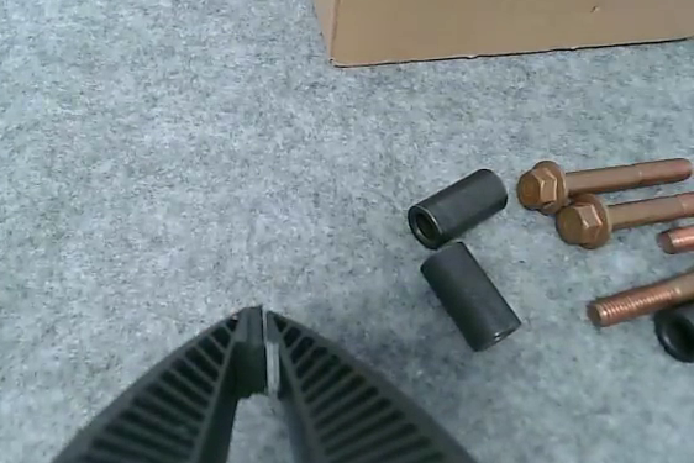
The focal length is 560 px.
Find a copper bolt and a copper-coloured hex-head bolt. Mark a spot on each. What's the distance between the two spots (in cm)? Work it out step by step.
Copper bolt: pixel (608, 311), depth ≈ 19.2 cm
Copper-coloured hex-head bolt: pixel (588, 221), depth ≈ 20.1 cm
Difference across the image ≈ 3.1 cm
Depth difference = 20.1 − 19.2 = 0.9 cm
Straight-line distance = √(difference across the image² + depth difference²) = √(3.1² + 0.9²) = 3.2 cm
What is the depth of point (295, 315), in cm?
19.4
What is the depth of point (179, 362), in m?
0.11
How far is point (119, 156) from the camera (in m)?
0.23
